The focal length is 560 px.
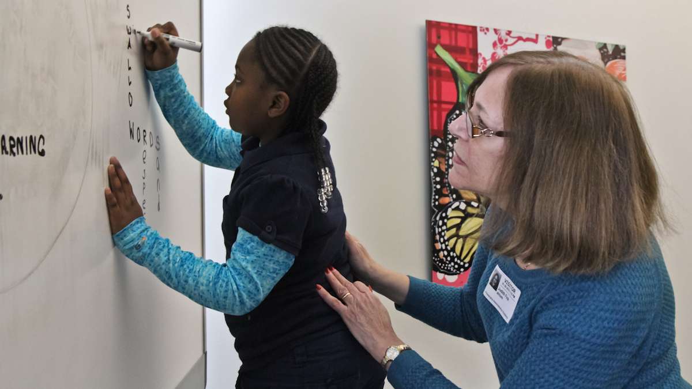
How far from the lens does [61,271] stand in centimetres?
62

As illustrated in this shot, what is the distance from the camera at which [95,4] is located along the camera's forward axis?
0.71 m

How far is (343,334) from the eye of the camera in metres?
1.03

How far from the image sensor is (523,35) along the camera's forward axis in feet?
6.90

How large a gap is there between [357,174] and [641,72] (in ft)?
4.36

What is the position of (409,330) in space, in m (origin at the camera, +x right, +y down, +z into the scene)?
(0.22, 0.48, 1.96)

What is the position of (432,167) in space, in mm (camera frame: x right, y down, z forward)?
(303, -95, 1950)

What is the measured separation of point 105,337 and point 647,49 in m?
2.36

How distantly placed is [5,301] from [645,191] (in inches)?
34.0

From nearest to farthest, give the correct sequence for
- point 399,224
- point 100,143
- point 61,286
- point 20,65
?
point 20,65
point 61,286
point 100,143
point 399,224

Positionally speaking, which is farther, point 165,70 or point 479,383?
point 479,383

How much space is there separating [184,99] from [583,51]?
5.67 feet

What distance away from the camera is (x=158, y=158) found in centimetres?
102

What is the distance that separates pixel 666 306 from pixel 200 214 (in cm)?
102

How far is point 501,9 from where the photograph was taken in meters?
2.08

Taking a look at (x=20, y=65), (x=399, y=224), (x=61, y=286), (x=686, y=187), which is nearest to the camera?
(x=20, y=65)

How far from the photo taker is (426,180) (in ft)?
6.46

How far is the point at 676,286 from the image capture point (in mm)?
2375

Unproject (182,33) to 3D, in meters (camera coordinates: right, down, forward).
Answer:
(-0.35, -0.35, 1.20)

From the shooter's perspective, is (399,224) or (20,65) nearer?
(20,65)

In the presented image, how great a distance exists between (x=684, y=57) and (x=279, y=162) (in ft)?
7.17

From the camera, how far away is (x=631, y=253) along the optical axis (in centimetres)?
83

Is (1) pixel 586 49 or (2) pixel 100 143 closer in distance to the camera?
(2) pixel 100 143
